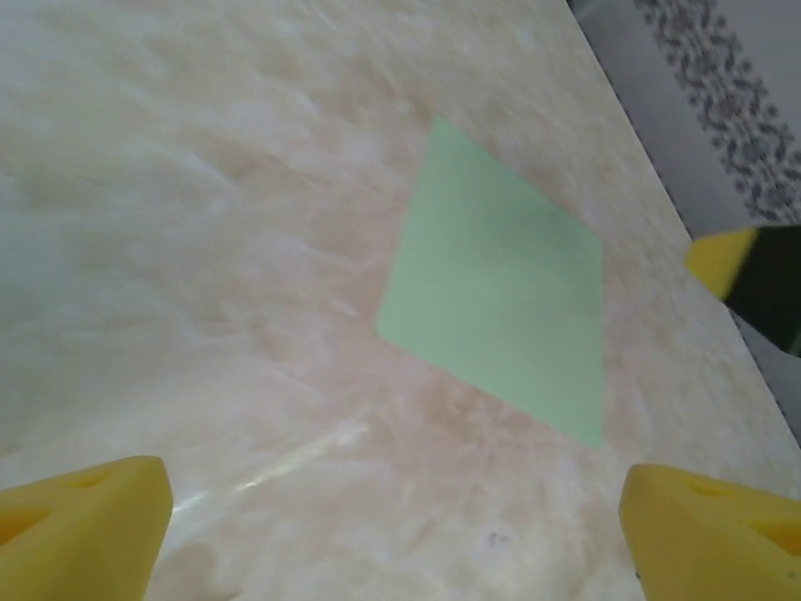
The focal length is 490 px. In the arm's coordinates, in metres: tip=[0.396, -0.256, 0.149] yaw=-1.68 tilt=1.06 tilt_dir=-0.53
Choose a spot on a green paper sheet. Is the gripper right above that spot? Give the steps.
Green paper sheet: pixel (493, 297)
Where the gripper would land: (196, 515)
Gap right in the image ≈ 0.167 m
Gap up in the image ≈ 0.141 m
Image right, in the arm's axes = (cos(yaw), sin(yaw)) = (cos(-1.68), sin(-1.68)) = (-0.109, -0.994)
Image up, in the arm's axes = (-sin(yaw), cos(yaw)) = (0.994, -0.109)
Move = gap right × image right + gap up × image up = 0.167 × (-0.109, -0.994) + 0.141 × (0.994, -0.109) = (0.122, -0.181) m
Target = tip + move = (0.396, -0.256) + (0.122, -0.181) = (0.518, -0.437) m
Distance to move = √(0.122² + (-0.181)²) = 0.218 m
Lined up (within 0.02 m)? 0.218 ≥ 0.02, so no
